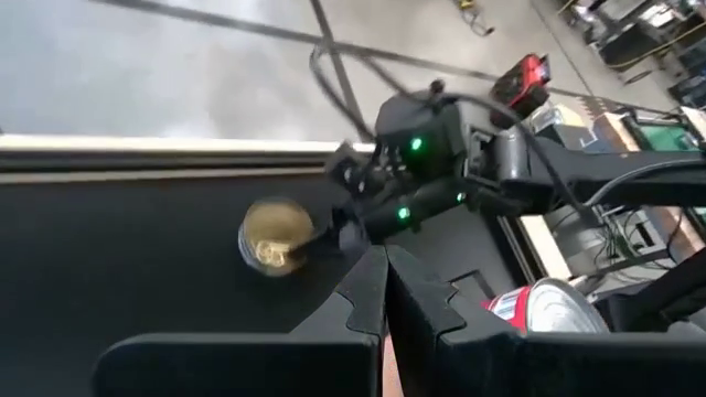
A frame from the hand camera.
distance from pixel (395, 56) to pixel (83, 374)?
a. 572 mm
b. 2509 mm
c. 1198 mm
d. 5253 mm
b
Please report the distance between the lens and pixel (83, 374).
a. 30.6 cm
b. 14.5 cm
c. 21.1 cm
a
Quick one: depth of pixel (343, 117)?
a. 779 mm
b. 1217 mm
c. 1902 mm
c
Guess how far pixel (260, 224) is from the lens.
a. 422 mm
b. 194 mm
a
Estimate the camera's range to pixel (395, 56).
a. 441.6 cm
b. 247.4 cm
b
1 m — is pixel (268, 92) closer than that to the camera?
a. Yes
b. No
b
